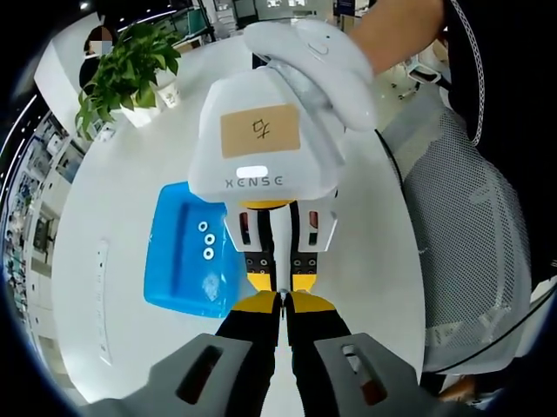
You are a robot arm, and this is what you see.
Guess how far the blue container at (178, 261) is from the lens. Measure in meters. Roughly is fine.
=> Roughly 0.23m
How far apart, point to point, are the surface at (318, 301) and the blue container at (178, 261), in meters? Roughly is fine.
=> Roughly 0.22m
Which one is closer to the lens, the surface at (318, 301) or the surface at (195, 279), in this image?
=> The surface at (318, 301)
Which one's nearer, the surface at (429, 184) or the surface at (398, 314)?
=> The surface at (398, 314)
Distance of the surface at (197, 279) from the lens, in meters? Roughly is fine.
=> Roughly 0.22m
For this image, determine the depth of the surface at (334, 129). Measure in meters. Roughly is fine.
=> Roughly 0.07m
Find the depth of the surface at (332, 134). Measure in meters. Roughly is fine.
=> Roughly 0.07m
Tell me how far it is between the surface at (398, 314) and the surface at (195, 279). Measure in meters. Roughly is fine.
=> Roughly 0.28m
